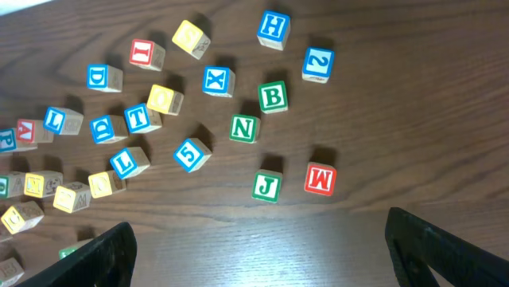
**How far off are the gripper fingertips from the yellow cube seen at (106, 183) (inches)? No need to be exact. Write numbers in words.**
Twelve inches.

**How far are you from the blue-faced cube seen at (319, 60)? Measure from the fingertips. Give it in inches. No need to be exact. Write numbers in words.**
Nine inches.

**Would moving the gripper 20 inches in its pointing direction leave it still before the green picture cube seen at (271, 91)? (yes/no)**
No.

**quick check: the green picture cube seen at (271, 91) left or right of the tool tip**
Right.

